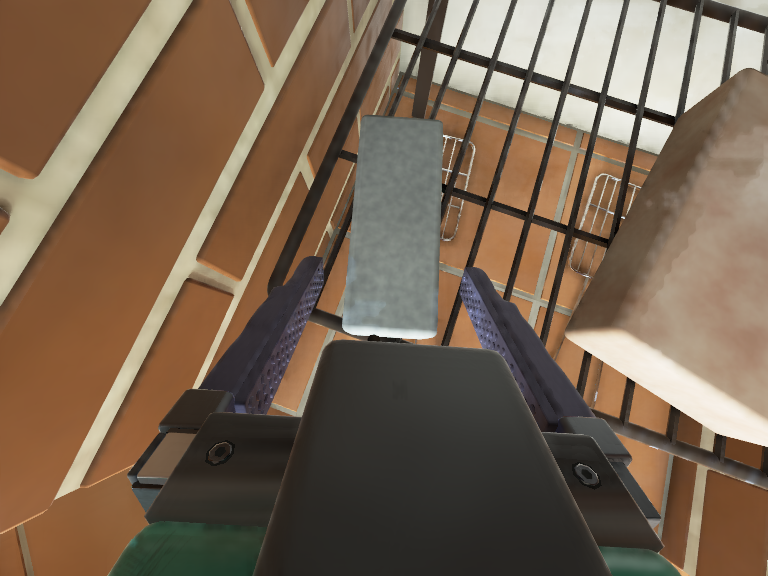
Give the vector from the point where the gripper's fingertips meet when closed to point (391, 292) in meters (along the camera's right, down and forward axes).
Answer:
(-0.001, 0.010, -0.014)

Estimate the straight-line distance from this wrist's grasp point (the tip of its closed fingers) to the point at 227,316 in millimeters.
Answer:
138

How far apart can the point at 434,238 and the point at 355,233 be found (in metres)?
0.043

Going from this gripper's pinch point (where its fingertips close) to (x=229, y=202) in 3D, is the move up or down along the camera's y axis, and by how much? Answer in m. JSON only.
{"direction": "up", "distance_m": 0.044}

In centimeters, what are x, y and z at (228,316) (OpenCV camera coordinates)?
(-11.8, 2.2, 22.4)

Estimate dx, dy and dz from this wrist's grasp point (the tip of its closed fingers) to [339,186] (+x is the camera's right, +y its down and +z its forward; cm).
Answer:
(-6.1, -11.9, 20.0)

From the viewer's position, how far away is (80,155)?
9.8 cm

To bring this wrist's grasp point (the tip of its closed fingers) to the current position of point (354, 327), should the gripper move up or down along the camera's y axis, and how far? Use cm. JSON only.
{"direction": "down", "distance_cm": 2.7}

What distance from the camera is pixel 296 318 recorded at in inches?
4.58

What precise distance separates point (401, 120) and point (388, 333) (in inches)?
4.90

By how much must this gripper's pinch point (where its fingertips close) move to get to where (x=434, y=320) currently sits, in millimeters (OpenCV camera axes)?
(21, 24, -16)

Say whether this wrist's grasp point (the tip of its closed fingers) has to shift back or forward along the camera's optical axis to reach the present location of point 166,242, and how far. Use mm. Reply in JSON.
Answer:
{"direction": "back", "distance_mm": 28}

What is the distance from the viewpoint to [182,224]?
0.146 meters

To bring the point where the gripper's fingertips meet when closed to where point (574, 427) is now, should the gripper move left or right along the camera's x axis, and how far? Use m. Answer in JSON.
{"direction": "right", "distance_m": 0.043}

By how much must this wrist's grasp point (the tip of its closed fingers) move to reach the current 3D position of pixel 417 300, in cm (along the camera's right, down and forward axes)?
(1.2, 1.4, -1.5)

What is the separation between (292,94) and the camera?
19.9 centimetres

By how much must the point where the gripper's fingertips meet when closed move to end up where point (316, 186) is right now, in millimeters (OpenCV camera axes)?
(-53, -64, 40)

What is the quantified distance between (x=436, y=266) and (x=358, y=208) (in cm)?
5.3

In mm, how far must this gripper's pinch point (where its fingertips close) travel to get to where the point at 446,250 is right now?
260

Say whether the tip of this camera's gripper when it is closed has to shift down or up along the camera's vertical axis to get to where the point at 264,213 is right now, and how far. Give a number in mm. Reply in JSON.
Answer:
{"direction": "up", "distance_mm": 48}
